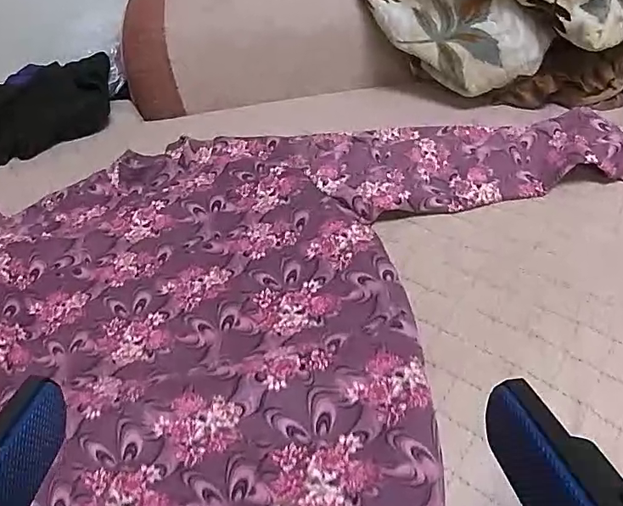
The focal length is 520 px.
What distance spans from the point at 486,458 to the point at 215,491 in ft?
0.620

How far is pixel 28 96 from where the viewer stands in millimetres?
751

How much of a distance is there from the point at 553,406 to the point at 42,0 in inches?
45.49

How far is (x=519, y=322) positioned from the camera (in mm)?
409

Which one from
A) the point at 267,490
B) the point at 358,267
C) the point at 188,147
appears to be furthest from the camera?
the point at 188,147

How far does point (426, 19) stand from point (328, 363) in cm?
51.0

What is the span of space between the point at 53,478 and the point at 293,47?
66.4cm

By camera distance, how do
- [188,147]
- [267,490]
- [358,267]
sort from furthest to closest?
[188,147] > [358,267] > [267,490]

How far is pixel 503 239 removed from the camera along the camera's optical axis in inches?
19.04

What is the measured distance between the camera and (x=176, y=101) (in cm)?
80.1

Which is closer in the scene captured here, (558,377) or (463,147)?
(558,377)

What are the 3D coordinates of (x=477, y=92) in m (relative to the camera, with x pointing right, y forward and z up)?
(0.220, 0.641, 0.208)

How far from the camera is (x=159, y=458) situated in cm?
35.6

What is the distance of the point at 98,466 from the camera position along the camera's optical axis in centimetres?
34.8

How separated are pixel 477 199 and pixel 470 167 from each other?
0.050 m

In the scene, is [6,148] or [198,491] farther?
[6,148]

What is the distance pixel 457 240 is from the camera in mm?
495

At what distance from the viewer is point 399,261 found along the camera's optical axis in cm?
48.6

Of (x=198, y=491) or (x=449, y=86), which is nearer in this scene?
(x=198, y=491)

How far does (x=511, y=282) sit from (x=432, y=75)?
1.225 feet

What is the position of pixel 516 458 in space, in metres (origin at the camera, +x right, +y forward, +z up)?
(0.044, 0.101, -0.044)

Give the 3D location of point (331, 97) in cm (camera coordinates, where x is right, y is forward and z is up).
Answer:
(3.2, 76.7, 23.4)

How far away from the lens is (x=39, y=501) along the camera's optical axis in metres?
0.330
